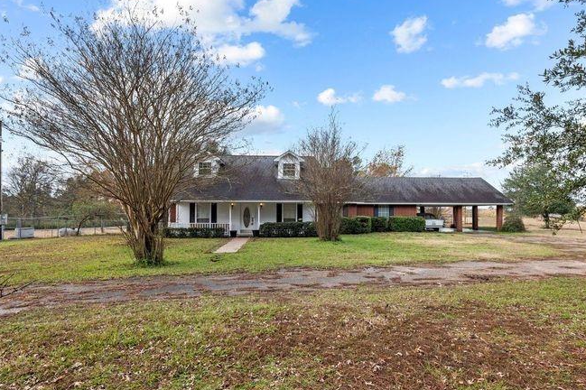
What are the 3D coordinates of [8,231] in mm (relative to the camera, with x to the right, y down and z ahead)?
(-21137, 2729, 26213)

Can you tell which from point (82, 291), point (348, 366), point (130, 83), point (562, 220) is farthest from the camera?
point (130, 83)

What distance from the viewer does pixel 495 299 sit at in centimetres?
665

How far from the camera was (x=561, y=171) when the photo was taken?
5274 millimetres

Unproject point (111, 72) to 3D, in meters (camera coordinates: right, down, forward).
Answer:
(-5.24, -3.54, 10.21)

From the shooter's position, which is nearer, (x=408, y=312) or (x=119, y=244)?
(x=408, y=312)

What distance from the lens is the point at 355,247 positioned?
635 inches

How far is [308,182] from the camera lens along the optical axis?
64.5 ft

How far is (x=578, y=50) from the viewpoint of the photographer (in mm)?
5253

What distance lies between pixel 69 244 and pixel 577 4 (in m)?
21.6

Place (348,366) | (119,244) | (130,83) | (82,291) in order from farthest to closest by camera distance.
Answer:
1. (119,244)
2. (130,83)
3. (82,291)
4. (348,366)

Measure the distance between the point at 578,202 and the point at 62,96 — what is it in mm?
12408

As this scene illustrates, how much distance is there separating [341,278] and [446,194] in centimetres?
2287

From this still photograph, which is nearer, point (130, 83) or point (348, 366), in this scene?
point (348, 366)

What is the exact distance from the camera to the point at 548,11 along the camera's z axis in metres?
7.12

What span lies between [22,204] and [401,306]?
133 ft

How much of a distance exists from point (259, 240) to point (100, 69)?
12.5m

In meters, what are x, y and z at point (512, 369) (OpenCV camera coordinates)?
(2.47, 1.97, 3.84)

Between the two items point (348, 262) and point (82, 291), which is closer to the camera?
point (82, 291)

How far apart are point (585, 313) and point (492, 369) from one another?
3285mm

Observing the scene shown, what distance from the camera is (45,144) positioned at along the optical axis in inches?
411

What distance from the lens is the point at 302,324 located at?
5.16 meters

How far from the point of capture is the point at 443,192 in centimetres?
2901
